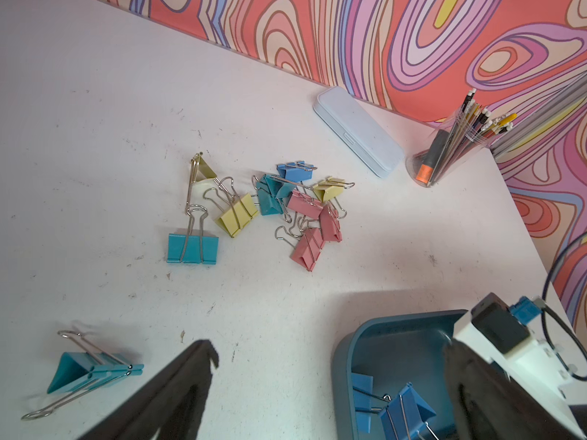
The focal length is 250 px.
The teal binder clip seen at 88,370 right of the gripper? Nope.
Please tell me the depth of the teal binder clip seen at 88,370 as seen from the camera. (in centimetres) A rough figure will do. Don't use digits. Eighteen centimetres.
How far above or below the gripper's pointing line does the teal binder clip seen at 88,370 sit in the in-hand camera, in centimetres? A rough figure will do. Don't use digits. Down nine centimetres.
